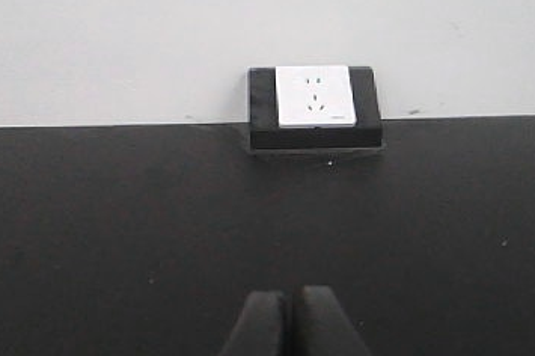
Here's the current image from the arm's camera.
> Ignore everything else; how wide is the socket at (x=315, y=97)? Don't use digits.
eight centimetres
